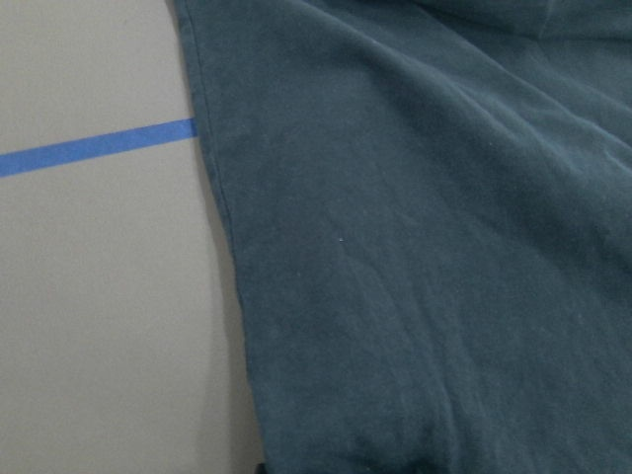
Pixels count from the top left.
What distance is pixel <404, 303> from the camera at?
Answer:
18.5 cm.
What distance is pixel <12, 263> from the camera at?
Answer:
16.4 cm.
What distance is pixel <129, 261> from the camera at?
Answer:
17.4 cm.
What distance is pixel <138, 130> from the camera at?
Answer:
19.6 cm.
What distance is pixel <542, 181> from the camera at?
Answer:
21.1 cm.
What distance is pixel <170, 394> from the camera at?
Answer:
15.9 cm.
